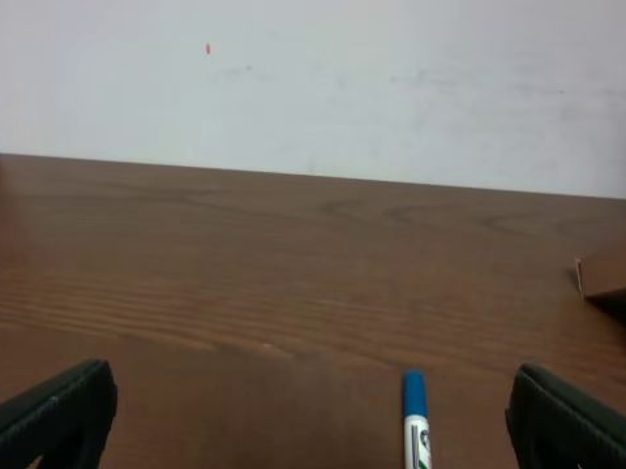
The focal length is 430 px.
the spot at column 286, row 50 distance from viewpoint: 54.5 cm
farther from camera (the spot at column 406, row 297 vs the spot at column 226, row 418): The spot at column 406, row 297
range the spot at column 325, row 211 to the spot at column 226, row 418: 30.6 cm
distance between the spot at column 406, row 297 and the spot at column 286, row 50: 35.4 cm
